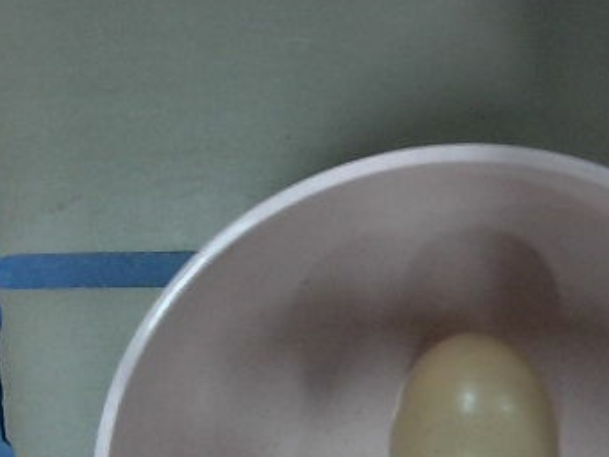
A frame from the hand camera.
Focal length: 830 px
| farther one between the spot at pixel (4, 400) and the spot at pixel (231, 373) | The spot at pixel (4, 400) |
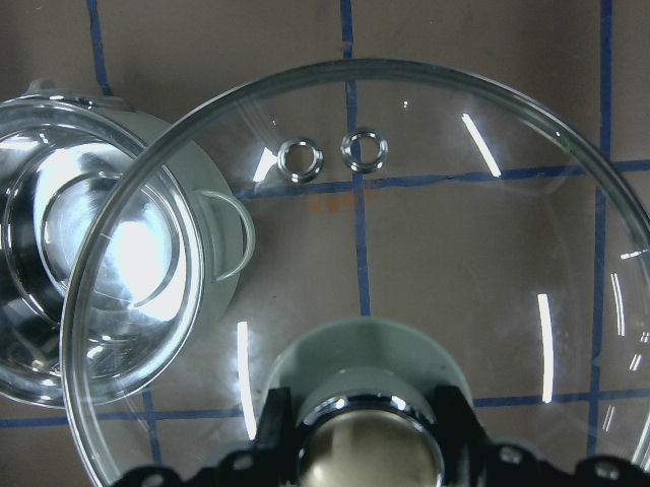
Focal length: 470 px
| farther one between the spot at pixel (453, 304) and the spot at pixel (500, 461) | The spot at pixel (453, 304) |
